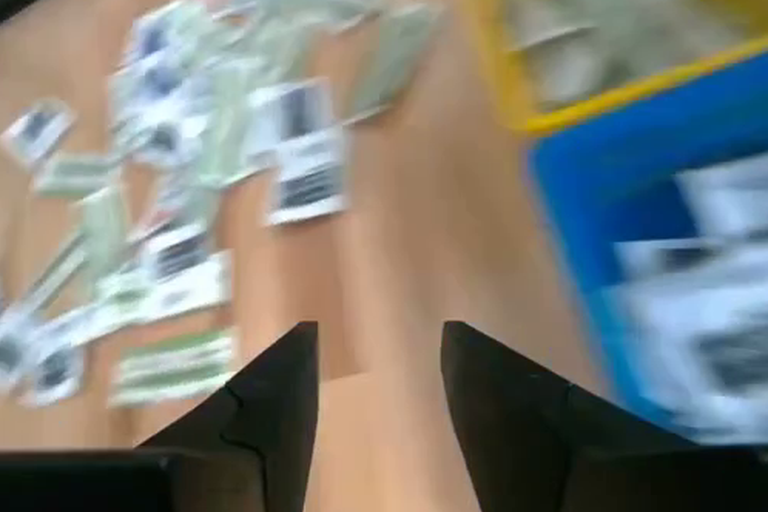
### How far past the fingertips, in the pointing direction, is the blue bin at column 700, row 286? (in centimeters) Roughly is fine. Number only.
7

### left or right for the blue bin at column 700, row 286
right

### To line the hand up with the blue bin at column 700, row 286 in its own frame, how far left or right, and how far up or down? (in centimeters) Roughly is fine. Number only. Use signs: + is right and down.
[12, 2]

